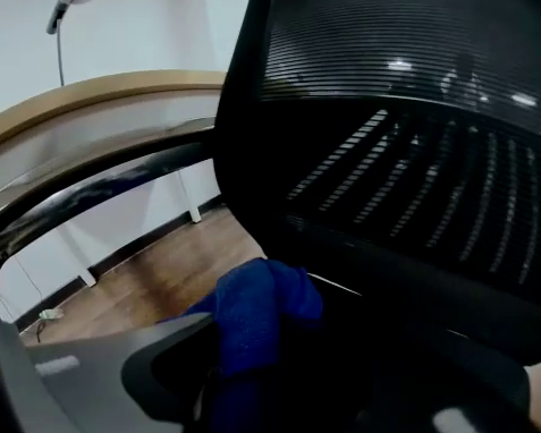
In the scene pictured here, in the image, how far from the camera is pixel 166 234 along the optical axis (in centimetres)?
118.3

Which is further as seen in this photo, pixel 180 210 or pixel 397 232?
pixel 180 210

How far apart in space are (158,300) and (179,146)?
868 millimetres

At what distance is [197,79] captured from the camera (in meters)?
0.218

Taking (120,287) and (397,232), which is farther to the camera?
(120,287)

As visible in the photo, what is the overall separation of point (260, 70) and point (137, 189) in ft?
3.908

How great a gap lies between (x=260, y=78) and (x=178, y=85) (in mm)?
156

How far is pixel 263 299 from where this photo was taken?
88 millimetres

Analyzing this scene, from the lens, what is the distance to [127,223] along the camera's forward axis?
36.50 inches

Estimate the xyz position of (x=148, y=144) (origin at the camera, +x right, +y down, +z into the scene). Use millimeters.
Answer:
(-106, -66, 124)

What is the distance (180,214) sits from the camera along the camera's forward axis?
1269mm

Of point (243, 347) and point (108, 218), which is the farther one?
point (108, 218)

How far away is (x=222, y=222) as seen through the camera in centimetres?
131.6

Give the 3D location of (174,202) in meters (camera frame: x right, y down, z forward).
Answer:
(-0.739, -0.119, 1.197)

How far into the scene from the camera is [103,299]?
25.23 inches

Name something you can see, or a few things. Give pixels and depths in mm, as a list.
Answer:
- blue cloth [260, 310]: 83 mm

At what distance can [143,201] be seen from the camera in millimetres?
997

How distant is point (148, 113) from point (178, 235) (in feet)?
3.778
